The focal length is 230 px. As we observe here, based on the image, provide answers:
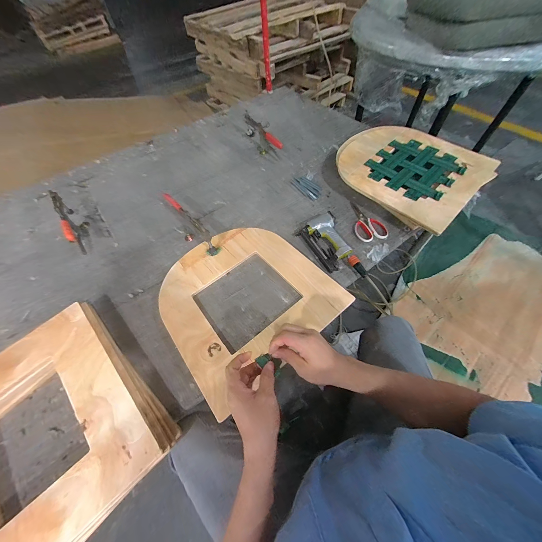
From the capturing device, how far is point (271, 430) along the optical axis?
343mm

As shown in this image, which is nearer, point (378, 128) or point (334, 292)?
point (334, 292)

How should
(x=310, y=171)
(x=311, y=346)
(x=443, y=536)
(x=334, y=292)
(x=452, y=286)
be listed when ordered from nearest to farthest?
(x=443, y=536) < (x=311, y=346) < (x=334, y=292) < (x=310, y=171) < (x=452, y=286)

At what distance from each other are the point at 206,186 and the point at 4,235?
0.772 m

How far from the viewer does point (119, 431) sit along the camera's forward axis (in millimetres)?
461

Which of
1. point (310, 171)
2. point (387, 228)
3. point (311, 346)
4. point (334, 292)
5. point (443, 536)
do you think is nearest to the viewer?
point (443, 536)

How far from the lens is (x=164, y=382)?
563 millimetres

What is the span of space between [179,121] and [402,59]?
5.247ft

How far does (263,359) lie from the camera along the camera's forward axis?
16.53 inches

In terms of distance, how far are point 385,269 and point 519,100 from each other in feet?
4.549

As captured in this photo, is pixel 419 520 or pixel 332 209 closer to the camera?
pixel 419 520

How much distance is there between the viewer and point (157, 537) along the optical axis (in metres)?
0.769

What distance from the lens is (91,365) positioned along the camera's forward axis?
52.7 cm

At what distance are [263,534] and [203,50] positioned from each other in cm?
289.0

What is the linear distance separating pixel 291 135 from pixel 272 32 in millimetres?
1342

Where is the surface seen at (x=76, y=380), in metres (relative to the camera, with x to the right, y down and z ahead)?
(-0.434, 0.245, 0.511)

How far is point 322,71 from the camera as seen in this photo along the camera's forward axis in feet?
6.981

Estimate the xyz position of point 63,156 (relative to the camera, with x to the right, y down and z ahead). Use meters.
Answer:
(-1.710, -0.948, 1.891)

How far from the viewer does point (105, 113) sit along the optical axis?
1863 millimetres

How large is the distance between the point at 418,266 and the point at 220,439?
1285 mm

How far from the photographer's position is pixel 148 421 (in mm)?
475

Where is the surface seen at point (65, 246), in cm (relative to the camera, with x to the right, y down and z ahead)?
(-72.2, -8.7, 80.4)
